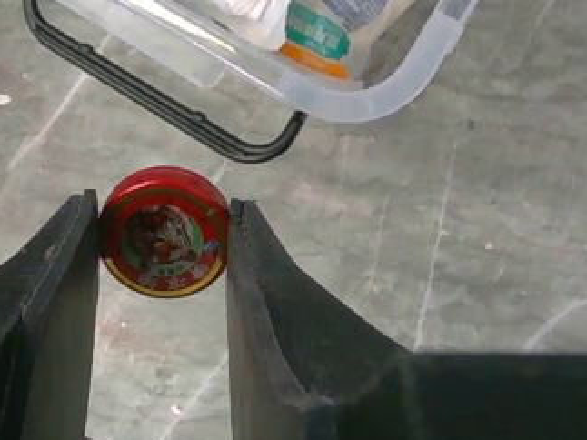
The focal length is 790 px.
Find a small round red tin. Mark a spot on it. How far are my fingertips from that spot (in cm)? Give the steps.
Where the fingertips would meet: at (163, 212), depth: about 14.9 cm
Small round red tin: at (160, 233), depth: about 14.8 cm
Forward = object depth - fingertip depth = 14.8 - 14.9 = -0.1 cm
Right of the fingertips: about -0.1 cm
Down from the fingertips: about 0.4 cm
Distance = sqrt(forward^2 + right^2 + down^2) = sqrt((-0.1)^2 + (-0.1)^2 + 0.4^2) = 0.4 cm
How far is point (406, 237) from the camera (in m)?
0.321
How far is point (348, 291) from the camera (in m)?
0.325
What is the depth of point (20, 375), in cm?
7.5
